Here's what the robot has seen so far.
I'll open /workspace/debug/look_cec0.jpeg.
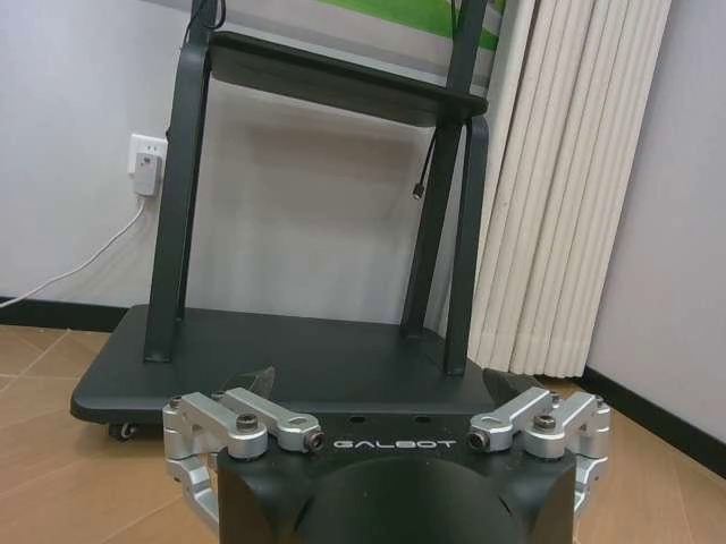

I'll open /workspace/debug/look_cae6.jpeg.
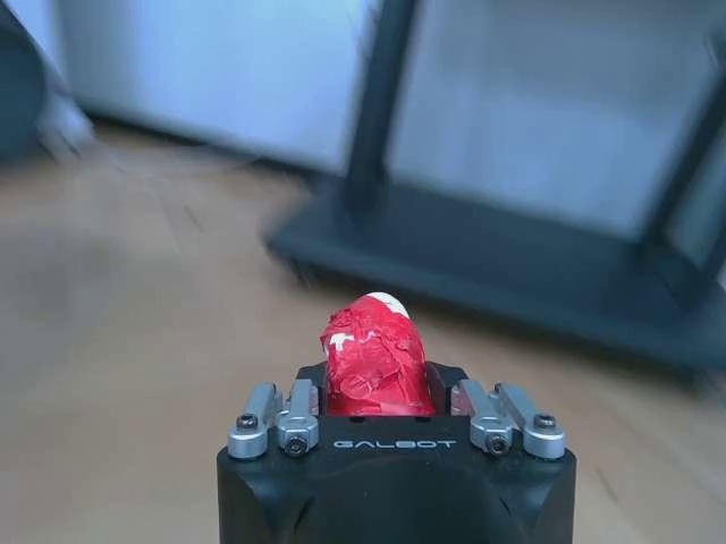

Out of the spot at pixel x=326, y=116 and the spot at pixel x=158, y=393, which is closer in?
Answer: The spot at pixel x=158, y=393.
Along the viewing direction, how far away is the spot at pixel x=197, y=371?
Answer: Approx. 444mm.
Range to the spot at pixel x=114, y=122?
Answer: Approx. 1082mm.
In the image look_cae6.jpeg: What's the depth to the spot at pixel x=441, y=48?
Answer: Approx. 833mm.
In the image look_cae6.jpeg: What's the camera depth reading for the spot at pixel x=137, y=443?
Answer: Approx. 358mm.
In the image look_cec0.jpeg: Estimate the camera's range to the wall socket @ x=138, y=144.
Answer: Approx. 913mm.
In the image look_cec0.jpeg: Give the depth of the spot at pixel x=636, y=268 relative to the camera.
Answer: Approx. 1038mm.
